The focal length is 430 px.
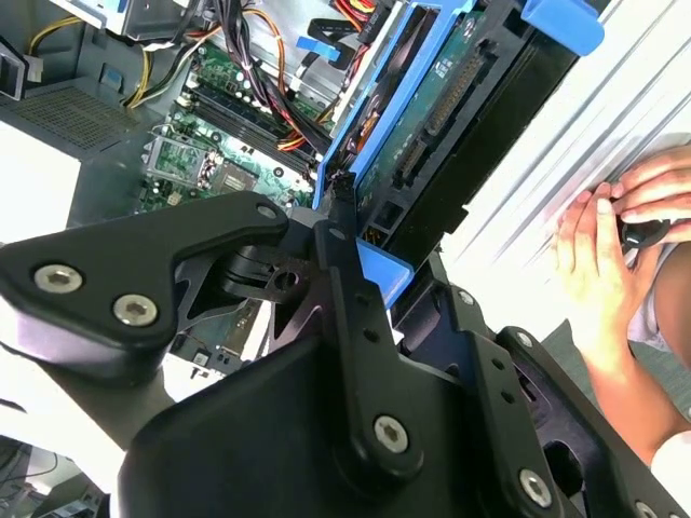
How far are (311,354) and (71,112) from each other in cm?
40.5

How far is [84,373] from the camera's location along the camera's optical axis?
0.208ft

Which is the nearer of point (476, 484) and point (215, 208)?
point (476, 484)

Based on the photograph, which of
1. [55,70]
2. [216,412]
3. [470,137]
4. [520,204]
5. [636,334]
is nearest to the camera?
[216,412]

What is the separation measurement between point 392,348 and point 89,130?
15.39 inches

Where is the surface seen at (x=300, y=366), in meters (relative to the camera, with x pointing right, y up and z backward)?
(-0.008, -0.020, -0.076)

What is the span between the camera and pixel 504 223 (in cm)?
49.7

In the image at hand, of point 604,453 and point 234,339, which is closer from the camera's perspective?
point 604,453

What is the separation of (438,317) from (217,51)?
39.4 centimetres

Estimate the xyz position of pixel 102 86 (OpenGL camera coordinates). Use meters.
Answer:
(-0.253, 0.178, -0.444)

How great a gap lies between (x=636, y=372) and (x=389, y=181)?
570 millimetres

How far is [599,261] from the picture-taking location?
444 millimetres

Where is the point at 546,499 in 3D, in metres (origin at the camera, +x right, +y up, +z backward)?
(0.031, -0.037, -0.066)

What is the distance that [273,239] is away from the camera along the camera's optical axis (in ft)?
0.345

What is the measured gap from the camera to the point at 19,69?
0.992ft

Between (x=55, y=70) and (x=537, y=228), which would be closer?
(x=55, y=70)

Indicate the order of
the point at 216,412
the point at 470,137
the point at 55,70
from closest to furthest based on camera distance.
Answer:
the point at 216,412 → the point at 470,137 → the point at 55,70

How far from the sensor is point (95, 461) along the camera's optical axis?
0.205ft

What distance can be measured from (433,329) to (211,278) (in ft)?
0.210

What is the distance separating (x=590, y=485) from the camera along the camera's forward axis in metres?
0.085

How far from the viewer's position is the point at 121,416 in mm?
62

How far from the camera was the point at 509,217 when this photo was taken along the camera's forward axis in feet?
1.616

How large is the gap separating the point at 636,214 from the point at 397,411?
450mm
